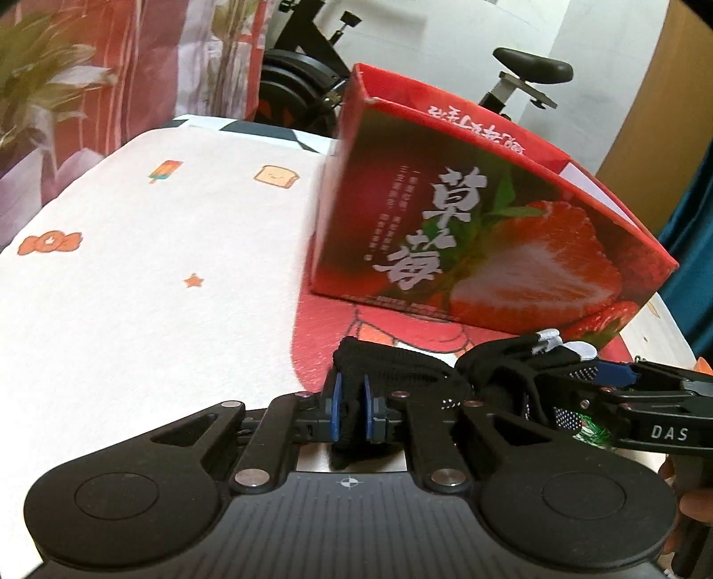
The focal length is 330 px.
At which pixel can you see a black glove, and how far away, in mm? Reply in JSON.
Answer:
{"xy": [392, 361], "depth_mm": 154}

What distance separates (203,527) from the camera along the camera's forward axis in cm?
4.2

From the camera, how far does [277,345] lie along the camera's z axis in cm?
17.8

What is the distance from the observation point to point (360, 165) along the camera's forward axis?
150 mm

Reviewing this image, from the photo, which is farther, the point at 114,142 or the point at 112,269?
the point at 114,142

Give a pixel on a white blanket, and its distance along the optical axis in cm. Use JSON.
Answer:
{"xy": [156, 267], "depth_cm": 18.8}

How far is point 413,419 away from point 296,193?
0.257m

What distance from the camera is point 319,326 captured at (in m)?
0.197

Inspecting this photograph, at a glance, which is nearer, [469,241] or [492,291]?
[469,241]

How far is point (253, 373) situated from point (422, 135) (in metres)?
0.142

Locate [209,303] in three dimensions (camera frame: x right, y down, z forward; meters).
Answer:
(-0.083, 0.002, 0.183)

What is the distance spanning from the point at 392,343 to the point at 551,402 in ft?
0.333

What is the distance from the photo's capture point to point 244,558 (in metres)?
0.037

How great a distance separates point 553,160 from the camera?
339 millimetres

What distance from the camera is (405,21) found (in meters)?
0.796

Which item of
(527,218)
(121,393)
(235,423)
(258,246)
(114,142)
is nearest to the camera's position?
(235,423)

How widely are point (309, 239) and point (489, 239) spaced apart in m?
0.134

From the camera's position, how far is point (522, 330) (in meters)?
0.236

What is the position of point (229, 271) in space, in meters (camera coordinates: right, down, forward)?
(-0.078, -0.018, 0.205)
